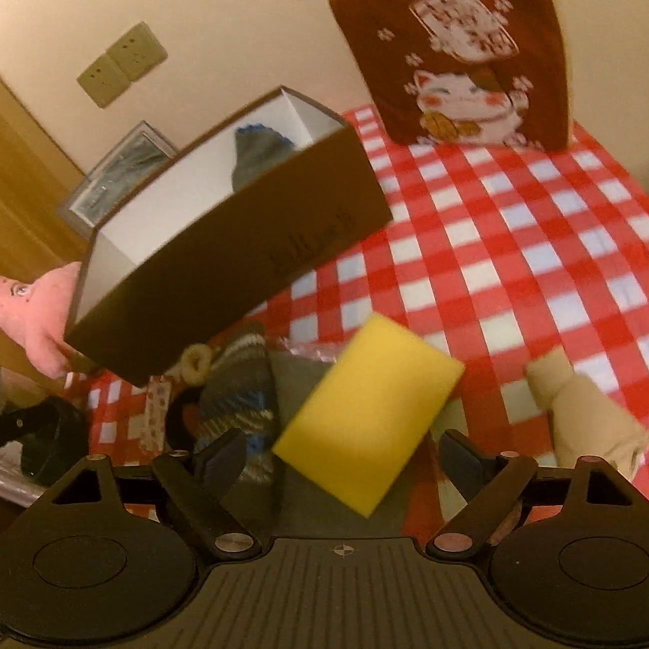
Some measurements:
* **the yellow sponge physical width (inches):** 2.7
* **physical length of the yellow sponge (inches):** 4.3
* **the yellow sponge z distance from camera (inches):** 8.5
